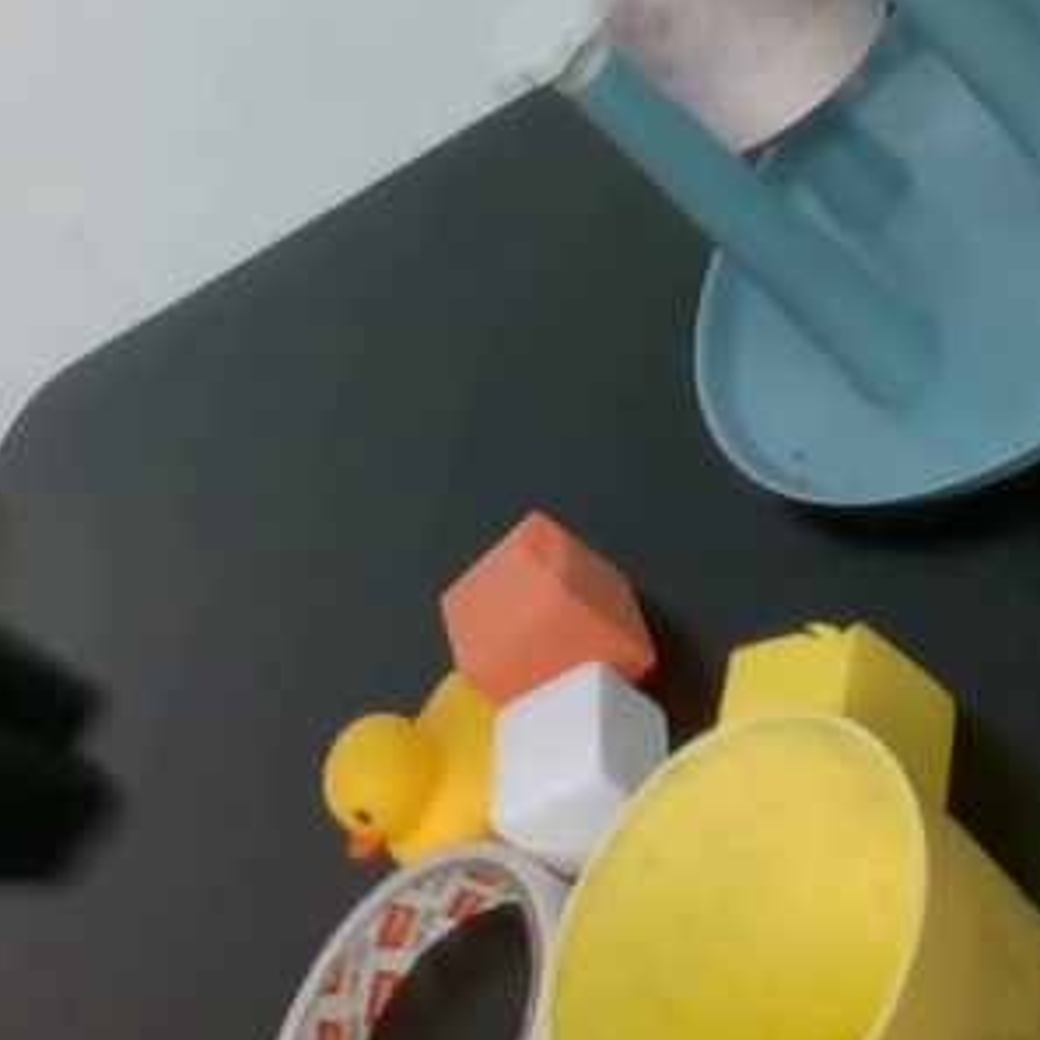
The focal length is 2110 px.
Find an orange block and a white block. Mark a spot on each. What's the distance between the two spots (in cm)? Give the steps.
Orange block: pixel (541, 607), depth ≈ 46.4 cm
White block: pixel (586, 737), depth ≈ 43.6 cm
Gap in the image plane ≈ 2.4 cm
Depth gap = 46.4 - 43.6 = 2.8 cm
Total distance = sqrt(gap in the image plane^2 + depth gap^2) = sqrt(2.4^2 + 2.8^2) = 3.7 cm
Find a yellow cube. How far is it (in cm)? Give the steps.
Location: (842, 670)
Edges: (736, 653), (952, 735)
Size in the image = sqrt((952 - 736)^2 + (735 - 653)^2) = 231 px
Real size ≈ 4.4 cm
Distance from the camera = focal length * real size / size in the image = 2110 * 4.4 / 231 = 40.2 cm
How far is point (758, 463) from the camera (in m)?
0.477
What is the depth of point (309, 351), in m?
0.691
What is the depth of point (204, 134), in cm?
74.4
